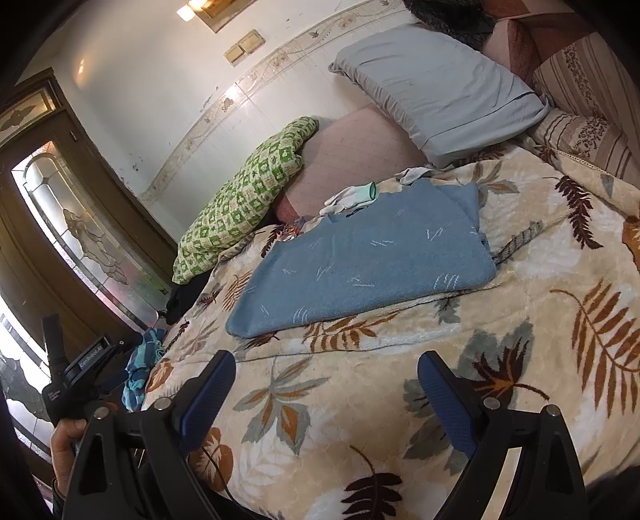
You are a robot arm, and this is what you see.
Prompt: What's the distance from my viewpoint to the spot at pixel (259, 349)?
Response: I'd say 16.0 in.

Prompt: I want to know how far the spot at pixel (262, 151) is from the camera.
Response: About 26.1 in.

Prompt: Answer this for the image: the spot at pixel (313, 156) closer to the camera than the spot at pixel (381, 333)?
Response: No

